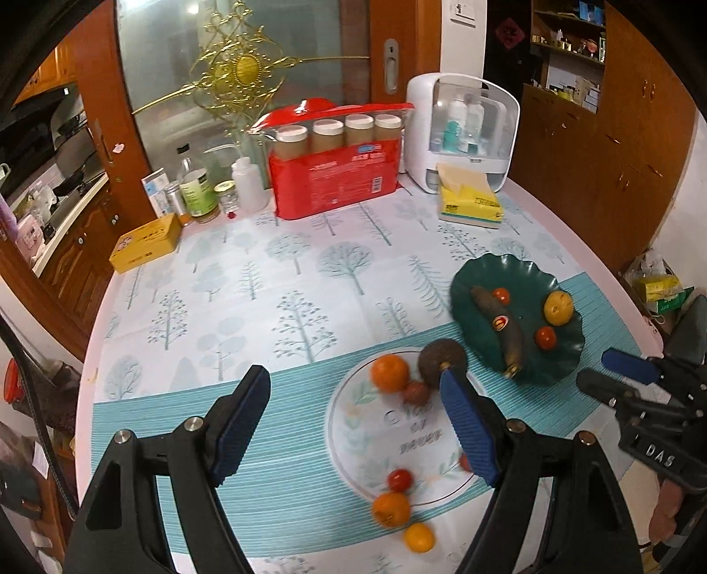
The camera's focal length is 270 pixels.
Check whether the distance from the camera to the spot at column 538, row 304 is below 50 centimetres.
yes
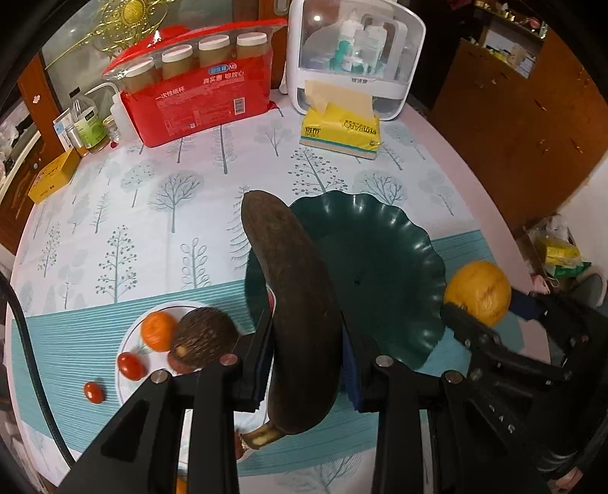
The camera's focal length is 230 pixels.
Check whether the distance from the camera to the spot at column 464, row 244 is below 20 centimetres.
no
